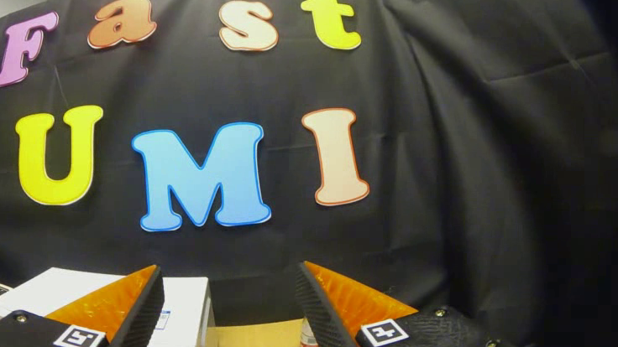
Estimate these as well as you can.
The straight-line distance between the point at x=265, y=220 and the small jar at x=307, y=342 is 38.9 cm.
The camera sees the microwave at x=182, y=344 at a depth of 28.5 cm.
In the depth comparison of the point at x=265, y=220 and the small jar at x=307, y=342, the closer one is the small jar at x=307, y=342.
